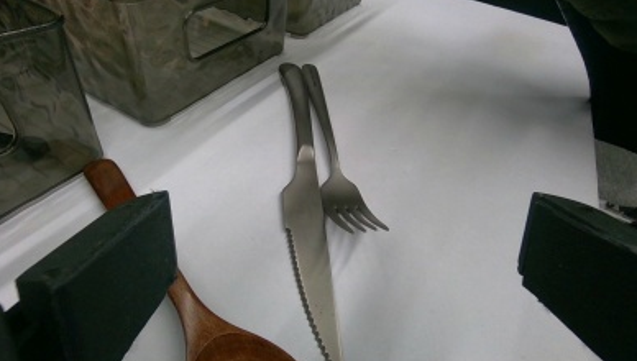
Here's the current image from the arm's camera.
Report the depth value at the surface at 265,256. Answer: 0.17 meters or so.
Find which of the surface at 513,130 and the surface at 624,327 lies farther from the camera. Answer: The surface at 513,130, I'd say.
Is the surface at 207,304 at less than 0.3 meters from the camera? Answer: yes
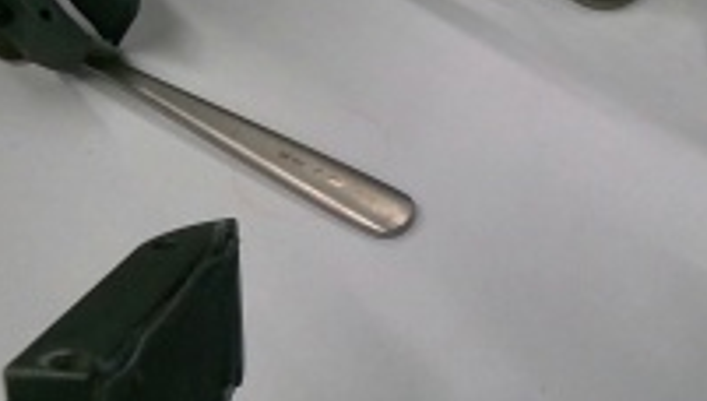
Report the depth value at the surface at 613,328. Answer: 0.14 meters or so.
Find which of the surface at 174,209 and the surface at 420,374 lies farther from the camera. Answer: The surface at 174,209, I'd say.
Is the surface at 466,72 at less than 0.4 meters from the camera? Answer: yes
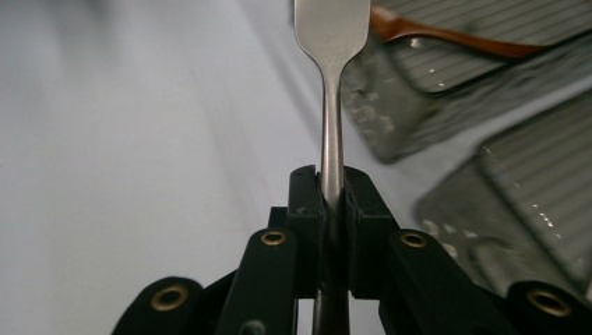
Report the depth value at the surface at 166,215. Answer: 0.19 meters or so.
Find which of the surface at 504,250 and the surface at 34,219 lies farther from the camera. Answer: The surface at 34,219, I'd say.
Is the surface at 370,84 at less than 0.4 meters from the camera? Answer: yes
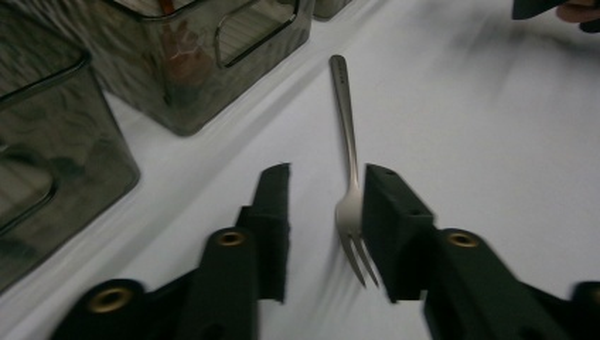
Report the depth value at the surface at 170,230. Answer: 0.16 meters or so.
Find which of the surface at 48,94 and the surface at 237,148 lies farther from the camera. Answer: The surface at 237,148, I'd say.
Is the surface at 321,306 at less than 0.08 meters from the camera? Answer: no
